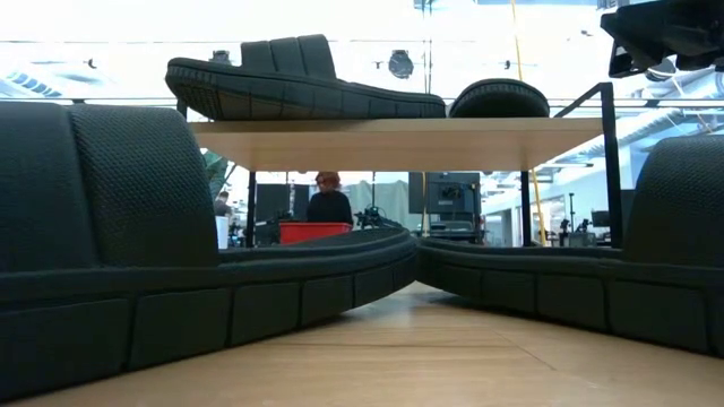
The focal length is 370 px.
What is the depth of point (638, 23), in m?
0.308
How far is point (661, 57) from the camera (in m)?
0.343
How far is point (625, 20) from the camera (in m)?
0.310
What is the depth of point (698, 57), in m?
0.336
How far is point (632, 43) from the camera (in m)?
0.335
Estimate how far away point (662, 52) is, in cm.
34.3
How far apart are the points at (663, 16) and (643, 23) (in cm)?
1.5
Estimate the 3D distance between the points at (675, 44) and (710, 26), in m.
0.023
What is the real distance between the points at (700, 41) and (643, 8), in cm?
5.2
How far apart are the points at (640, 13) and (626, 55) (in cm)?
12.3
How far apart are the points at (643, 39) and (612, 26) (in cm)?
3.5
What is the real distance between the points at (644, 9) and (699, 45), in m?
0.052
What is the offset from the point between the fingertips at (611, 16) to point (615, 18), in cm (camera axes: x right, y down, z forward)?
-0.1, 0.5, -0.7
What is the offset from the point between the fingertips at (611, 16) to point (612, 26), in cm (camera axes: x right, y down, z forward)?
0.7, 0.5, 0.8
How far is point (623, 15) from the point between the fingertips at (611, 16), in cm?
1.2
